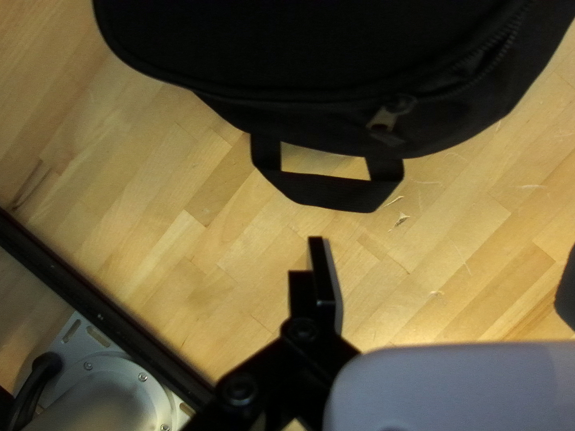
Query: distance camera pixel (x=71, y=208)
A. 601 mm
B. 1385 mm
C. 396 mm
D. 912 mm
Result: C
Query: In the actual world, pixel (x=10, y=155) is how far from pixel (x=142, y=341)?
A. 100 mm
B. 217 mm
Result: B
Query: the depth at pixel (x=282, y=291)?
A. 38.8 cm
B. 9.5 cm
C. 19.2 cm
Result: A
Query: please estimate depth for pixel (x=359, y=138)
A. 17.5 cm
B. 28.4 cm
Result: B
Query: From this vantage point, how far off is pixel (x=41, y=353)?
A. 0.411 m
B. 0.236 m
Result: A
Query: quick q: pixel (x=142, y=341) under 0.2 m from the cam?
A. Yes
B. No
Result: B
